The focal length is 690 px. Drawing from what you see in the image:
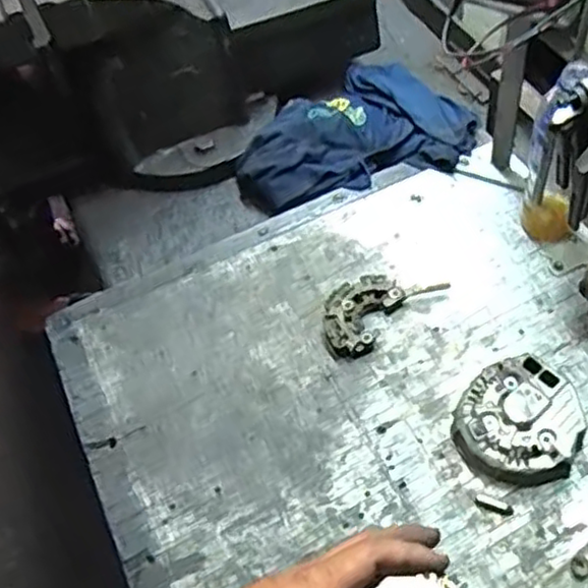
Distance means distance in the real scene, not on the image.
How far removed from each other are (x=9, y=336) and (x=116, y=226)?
96.9cm

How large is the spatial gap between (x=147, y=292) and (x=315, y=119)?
0.996ft

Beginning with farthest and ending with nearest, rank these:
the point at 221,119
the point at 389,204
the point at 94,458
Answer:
the point at 221,119, the point at 389,204, the point at 94,458

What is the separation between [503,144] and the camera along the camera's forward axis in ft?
2.594

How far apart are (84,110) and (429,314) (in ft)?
1.519

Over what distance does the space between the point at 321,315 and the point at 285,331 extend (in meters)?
0.042

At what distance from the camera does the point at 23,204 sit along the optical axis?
1479 mm

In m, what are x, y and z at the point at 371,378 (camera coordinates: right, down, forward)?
(0.079, 0.085, 0.684)

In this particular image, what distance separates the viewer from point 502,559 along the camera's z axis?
22.05 inches

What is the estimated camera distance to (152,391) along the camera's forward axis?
710mm

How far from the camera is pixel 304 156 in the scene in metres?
0.862

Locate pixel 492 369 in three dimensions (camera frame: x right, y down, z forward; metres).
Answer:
(0.190, 0.072, 0.636)

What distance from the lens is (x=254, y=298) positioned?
0.765 m

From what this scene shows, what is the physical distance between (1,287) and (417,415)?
1278 millimetres

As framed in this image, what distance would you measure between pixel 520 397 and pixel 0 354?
1.426m

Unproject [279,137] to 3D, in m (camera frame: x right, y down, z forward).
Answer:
(-0.016, -0.192, 0.862)

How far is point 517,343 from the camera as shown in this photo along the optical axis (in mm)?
680

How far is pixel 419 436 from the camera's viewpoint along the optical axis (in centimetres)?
63.7

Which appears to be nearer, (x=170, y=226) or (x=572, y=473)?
(x=572, y=473)

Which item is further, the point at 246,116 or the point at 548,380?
the point at 246,116

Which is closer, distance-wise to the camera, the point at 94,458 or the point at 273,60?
the point at 94,458

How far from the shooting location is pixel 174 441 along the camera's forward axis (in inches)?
26.63

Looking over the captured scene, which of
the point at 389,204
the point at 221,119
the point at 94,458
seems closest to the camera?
the point at 94,458
